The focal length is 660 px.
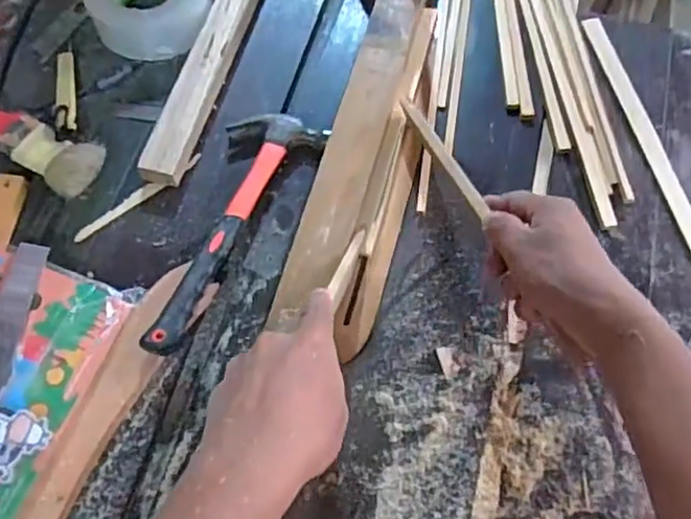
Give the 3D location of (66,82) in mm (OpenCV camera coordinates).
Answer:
(-291, -185, 690)

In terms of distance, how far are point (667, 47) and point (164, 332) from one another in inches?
24.04

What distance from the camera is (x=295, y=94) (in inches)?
27.58

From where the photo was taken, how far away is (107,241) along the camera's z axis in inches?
24.60

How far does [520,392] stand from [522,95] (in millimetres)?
315

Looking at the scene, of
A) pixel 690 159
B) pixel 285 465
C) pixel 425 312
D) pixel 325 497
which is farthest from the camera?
pixel 690 159

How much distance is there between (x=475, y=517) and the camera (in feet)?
1.72

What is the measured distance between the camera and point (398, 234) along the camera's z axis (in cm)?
62.7

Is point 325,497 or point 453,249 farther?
point 453,249

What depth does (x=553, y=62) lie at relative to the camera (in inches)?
27.97

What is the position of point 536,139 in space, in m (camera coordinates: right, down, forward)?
(0.196, -0.123, 0.677)

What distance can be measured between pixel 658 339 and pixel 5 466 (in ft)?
1.53

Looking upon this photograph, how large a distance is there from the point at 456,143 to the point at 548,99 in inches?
4.45

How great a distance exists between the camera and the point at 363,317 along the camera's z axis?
593mm

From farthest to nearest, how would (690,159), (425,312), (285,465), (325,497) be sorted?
(690,159), (425,312), (325,497), (285,465)

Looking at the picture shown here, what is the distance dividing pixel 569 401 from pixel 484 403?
72 millimetres

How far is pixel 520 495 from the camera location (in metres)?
0.53

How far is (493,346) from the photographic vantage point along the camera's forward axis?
1.905 ft

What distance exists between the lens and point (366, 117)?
2.083 feet

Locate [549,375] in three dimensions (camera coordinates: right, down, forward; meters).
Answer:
(0.175, 0.099, 0.570)

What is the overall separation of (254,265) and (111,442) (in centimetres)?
19.1

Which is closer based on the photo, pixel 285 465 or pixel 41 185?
pixel 285 465

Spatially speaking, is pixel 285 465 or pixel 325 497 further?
pixel 325 497
